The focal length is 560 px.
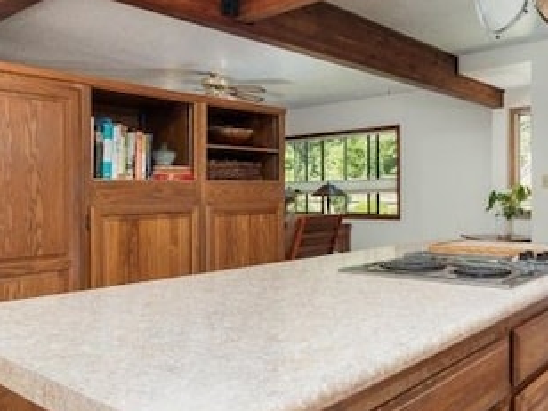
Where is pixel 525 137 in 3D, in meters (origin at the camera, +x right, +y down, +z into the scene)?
(2.66, -0.72, 5.58)

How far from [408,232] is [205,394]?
594 cm

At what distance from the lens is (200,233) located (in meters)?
3.14

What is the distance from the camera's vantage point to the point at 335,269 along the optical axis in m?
1.75

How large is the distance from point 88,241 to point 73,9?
1.98 metres

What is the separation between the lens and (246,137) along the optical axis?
3.57m

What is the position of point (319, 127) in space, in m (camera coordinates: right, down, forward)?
(0.62, -1.02, 7.39)

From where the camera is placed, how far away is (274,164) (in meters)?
3.63

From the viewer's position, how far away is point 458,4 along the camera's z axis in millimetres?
3492

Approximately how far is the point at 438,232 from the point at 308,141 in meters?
2.31

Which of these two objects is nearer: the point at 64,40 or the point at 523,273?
the point at 523,273

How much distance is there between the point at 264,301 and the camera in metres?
1.31

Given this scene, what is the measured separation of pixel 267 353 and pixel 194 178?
2.31 metres

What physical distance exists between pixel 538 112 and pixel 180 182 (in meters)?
2.91

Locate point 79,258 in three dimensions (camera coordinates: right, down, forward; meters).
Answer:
(-0.83, 0.24, 2.69)

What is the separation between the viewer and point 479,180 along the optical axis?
5727mm

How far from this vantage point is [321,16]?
3541mm

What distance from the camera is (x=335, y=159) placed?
7236 millimetres

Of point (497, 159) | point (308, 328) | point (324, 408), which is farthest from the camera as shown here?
point (497, 159)

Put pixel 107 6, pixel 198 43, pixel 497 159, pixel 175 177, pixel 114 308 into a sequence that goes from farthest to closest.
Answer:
pixel 497 159
pixel 198 43
pixel 107 6
pixel 175 177
pixel 114 308

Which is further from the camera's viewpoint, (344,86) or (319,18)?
(344,86)

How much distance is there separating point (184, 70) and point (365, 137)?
2339 mm

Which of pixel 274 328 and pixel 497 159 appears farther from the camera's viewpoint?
pixel 497 159
